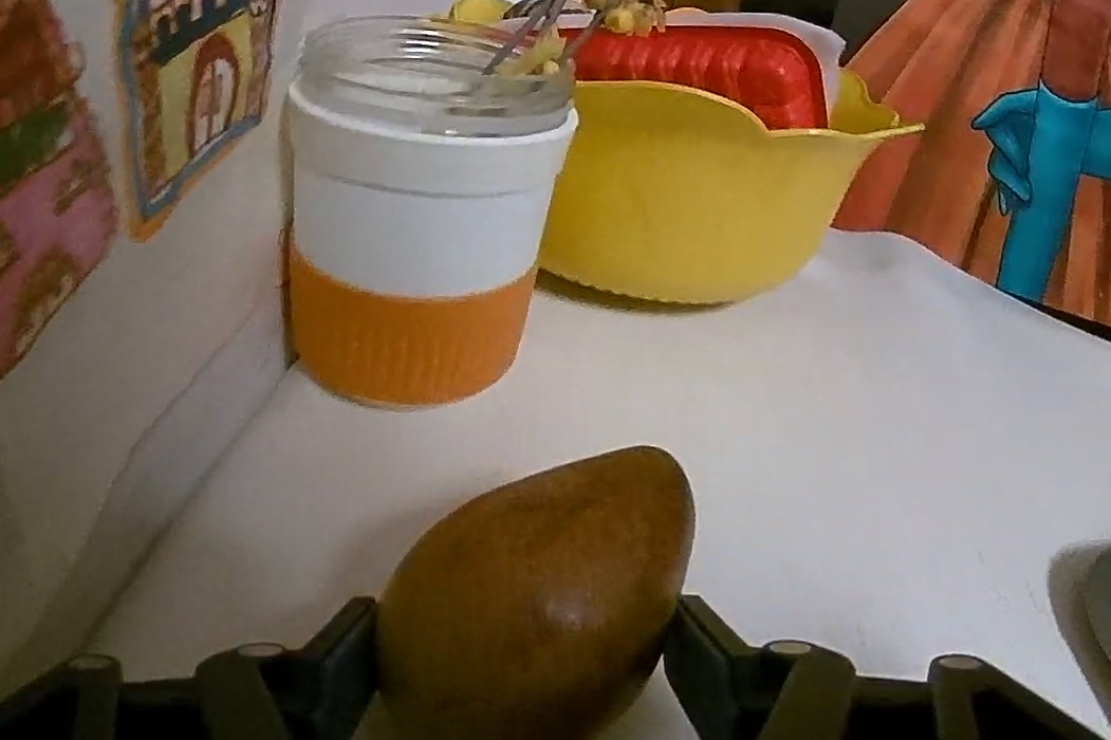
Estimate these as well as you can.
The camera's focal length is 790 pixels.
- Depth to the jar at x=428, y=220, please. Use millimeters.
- Approximately 200 mm.
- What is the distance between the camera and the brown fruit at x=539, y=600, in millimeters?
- Approximately 121 mm.
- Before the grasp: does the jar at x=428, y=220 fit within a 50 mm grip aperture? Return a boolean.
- False
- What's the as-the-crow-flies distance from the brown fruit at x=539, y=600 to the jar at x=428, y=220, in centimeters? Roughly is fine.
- Approximately 12 cm.
